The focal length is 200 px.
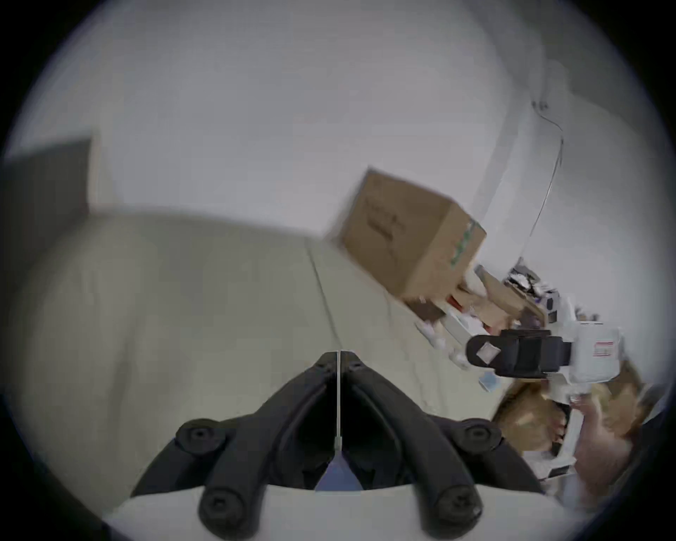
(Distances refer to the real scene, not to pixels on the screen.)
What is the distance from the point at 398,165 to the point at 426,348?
3.672 ft

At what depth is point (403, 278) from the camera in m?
0.88

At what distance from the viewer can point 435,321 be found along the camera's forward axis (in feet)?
2.73

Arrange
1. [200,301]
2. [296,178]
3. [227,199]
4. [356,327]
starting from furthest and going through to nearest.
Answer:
[296,178] → [227,199] → [356,327] → [200,301]

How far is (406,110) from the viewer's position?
944 millimetres

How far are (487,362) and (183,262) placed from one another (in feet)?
2.46

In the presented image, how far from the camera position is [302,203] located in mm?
1052

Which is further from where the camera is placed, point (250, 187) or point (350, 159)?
point (350, 159)

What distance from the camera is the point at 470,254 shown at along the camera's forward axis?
97.5 cm

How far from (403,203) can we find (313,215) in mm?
507

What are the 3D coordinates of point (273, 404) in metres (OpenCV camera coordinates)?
(-0.024, 0.050, 0.062)

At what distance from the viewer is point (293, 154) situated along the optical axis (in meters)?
0.88

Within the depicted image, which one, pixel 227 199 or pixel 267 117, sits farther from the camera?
pixel 227 199

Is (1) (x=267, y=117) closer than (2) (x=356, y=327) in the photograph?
No

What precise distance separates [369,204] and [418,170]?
21.29 inches

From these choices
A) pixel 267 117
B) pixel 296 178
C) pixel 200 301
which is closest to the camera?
pixel 200 301

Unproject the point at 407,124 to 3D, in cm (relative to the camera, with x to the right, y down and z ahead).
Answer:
(44.7, -94.2, 101.2)

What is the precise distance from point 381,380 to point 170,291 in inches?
21.80

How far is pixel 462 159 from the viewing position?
4.488ft

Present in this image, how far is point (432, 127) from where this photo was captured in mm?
1078

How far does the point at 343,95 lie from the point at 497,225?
2227 millimetres

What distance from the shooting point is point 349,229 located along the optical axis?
49.08 inches

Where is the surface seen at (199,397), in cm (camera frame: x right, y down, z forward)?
(-23.8, 21.7, 24.5)
